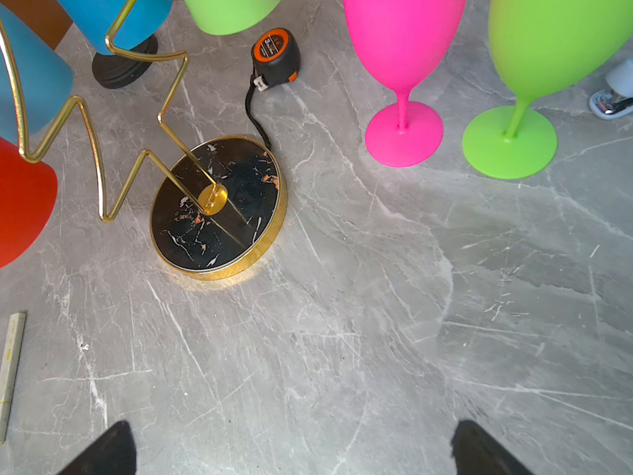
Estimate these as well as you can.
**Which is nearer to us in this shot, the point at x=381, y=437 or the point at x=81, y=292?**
Of the two, the point at x=381, y=437 and the point at x=81, y=292, the one nearest the camera is the point at x=381, y=437.

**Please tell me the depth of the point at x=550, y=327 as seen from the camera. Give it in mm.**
Along the camera's viewing axis, the point at x=550, y=327 is 257 millimetres out.

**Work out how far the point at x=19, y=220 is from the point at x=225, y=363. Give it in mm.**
A straight line from the point at x=19, y=220 to the point at x=225, y=363 would be 186 millimetres long.

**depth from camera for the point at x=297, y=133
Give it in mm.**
The photo places the point at x=297, y=133 at a depth of 385 millimetres.

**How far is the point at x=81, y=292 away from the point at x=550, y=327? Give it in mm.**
The vector from the point at x=81, y=292 to the point at x=550, y=327 has a length of 460 millimetres.

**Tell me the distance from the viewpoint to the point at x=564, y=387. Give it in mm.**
The camera sees the point at x=564, y=387 at a depth of 241 millimetres.

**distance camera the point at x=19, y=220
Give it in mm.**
The camera is separated from the point at x=19, y=220 by 205 millimetres.

